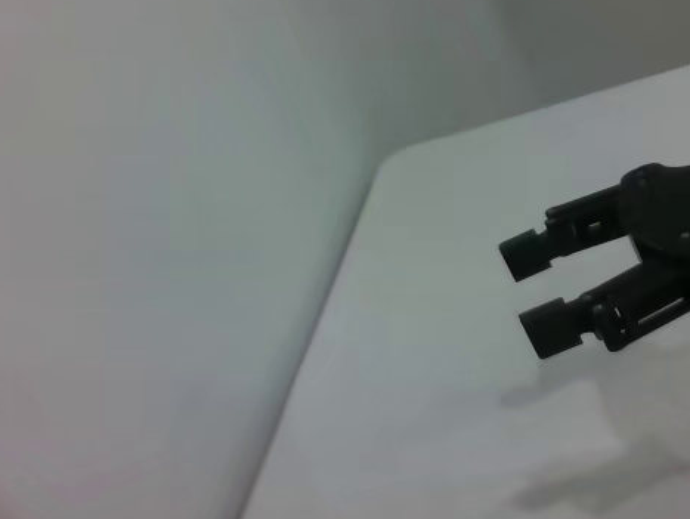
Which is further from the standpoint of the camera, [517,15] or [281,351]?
[517,15]

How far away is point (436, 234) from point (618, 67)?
40.4 cm

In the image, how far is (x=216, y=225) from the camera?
544 millimetres

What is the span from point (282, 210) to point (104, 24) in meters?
0.18

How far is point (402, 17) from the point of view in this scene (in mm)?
829

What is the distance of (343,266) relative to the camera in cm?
65.2

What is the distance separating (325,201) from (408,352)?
0.17 meters

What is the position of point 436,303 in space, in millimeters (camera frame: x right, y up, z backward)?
(58, -28, -572)

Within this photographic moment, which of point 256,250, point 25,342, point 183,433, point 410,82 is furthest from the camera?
point 410,82

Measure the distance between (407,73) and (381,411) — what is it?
1.330 feet

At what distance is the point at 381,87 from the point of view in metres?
0.78

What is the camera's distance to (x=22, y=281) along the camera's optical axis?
0.41m

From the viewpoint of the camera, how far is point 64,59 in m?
0.45

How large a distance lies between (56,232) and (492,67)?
0.66 meters

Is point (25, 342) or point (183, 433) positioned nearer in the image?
point (25, 342)

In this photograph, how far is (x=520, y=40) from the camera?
927 millimetres

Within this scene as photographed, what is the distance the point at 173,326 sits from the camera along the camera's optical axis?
49.7cm

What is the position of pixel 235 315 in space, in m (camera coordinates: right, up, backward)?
(-0.066, -0.034, -0.548)

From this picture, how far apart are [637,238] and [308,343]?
29.1 cm

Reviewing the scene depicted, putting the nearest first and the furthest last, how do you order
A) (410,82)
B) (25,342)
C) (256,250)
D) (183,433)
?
(25,342), (183,433), (256,250), (410,82)

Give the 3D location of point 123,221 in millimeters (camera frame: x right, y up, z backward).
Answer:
(-116, 20, -472)

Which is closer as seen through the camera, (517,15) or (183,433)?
(183,433)

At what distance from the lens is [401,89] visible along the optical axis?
80.5cm
